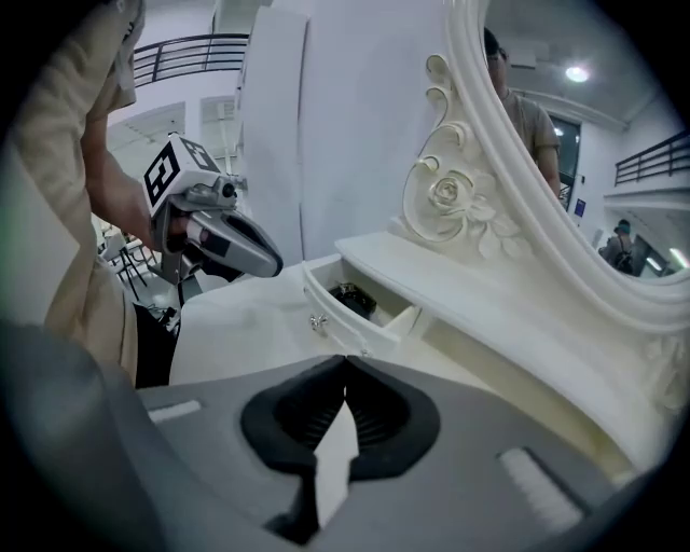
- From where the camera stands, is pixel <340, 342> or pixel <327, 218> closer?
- Comparing how far pixel <340, 342> and pixel <327, 218> are from the camera, the nearer is pixel <340, 342>.
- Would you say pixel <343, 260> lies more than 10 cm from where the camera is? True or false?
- True.
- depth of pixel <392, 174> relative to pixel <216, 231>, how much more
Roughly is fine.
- Relative to the camera, pixel <392, 174> is deeper than pixel <216, 231> by 21 cm.
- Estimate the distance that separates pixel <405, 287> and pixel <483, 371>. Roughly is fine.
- The distance from pixel <405, 287> to pixel <483, 371> is 18 cm.
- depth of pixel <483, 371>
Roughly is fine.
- From the lens, pixel <483, 371> is about 17 cm away.
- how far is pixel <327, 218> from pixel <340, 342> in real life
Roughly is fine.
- In the real scene, pixel <340, 342> and pixel <327, 218> are separated by 54 cm, point to point.
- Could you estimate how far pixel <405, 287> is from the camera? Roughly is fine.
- Looking through the camera, pixel <405, 287> is about 17 cm away.
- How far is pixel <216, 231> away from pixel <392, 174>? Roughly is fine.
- Pixel <216, 231> and pixel <392, 174> sit about 36 cm from each other.
